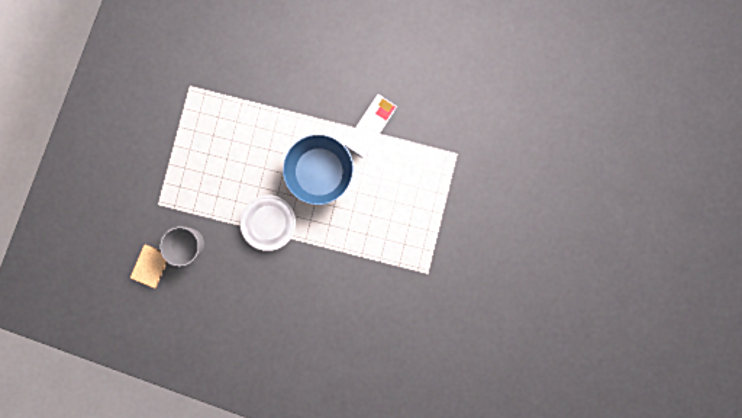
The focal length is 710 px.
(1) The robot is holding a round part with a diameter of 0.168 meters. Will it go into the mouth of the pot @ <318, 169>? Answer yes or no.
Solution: No.
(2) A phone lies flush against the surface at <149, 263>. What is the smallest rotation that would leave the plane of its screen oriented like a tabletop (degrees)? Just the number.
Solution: 0
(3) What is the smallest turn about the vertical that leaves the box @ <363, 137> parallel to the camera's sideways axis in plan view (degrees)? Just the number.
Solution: 57
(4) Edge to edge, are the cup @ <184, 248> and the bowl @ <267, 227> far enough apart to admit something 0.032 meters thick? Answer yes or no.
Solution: Yes.
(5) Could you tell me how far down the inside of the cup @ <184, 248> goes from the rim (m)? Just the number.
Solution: 0.064
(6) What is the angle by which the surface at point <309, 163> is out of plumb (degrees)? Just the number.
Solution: 89
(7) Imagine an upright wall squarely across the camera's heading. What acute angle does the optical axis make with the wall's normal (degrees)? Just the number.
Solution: 87
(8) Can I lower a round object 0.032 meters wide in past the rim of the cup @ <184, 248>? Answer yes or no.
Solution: Yes.
